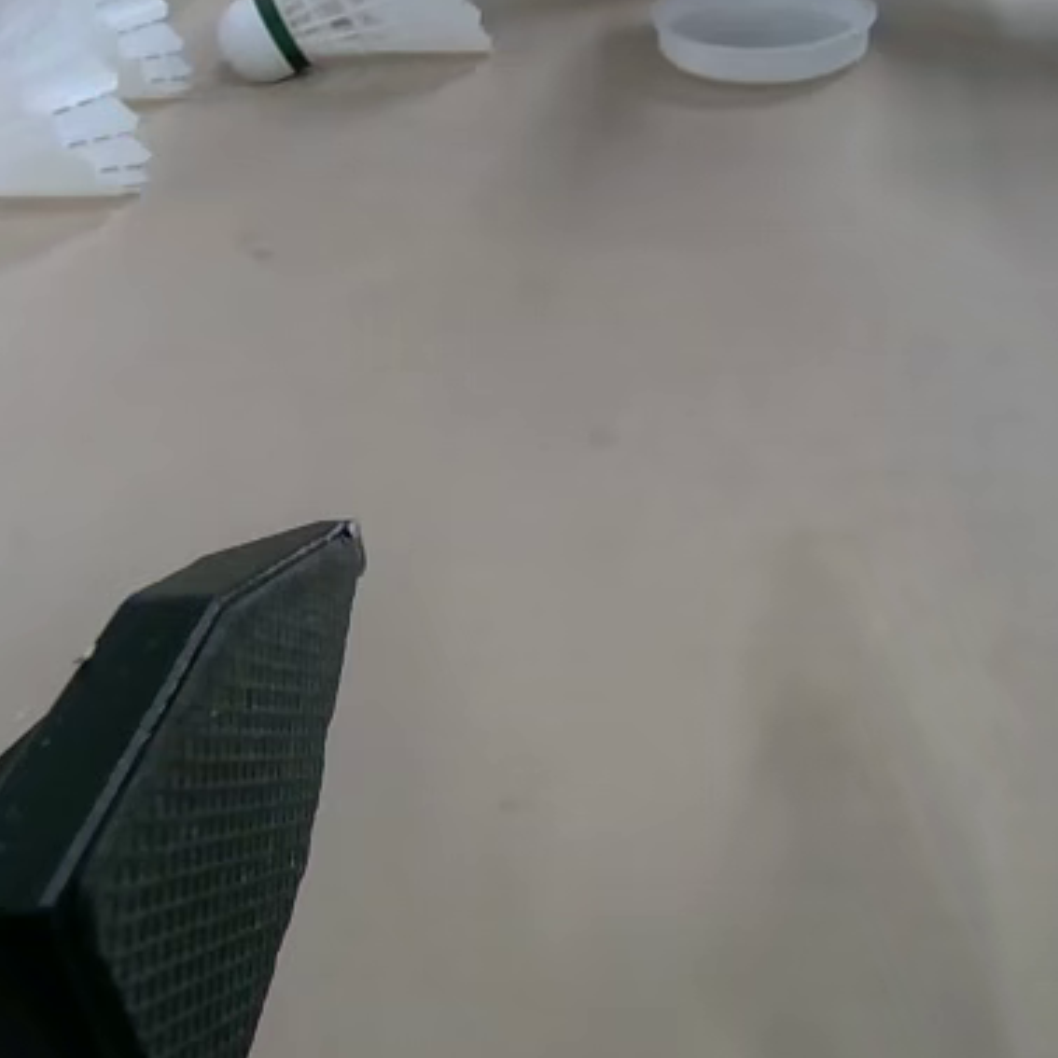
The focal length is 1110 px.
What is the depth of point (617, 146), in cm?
30.9
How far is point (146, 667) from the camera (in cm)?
6.8
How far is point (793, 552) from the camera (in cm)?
18.1
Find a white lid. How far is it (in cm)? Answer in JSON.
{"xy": [762, 26], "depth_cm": 36.7}
